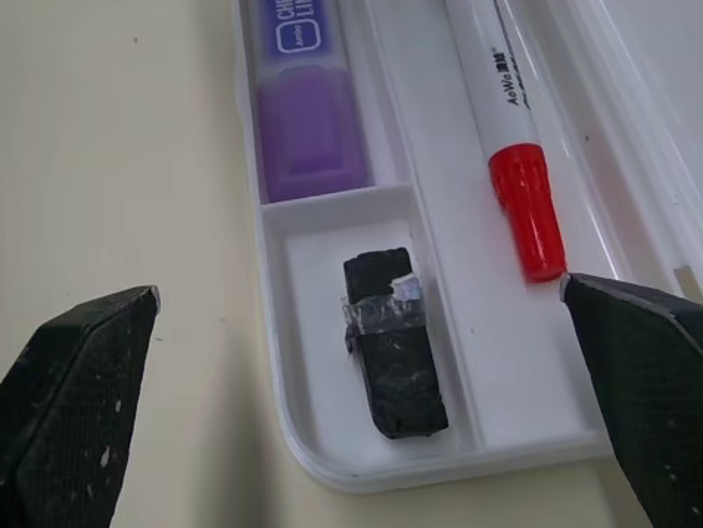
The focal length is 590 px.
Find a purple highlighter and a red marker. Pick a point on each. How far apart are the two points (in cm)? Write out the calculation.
Purple highlighter: pixel (301, 71), depth ≈ 15.6 cm
Red marker: pixel (491, 77), depth ≈ 15.3 cm
Difference in the image plane ≈ 5.0 cm
Depth difference = 15.6 - 15.3 = 0.3 cm
Total distance = sqrt(difference in the image plane^2 + depth difference^2) = sqrt(5.0^2 + 0.3^2) = 5.0 cm
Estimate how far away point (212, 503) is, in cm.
12.8
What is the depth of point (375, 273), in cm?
13.1
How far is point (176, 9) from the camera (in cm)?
19.3
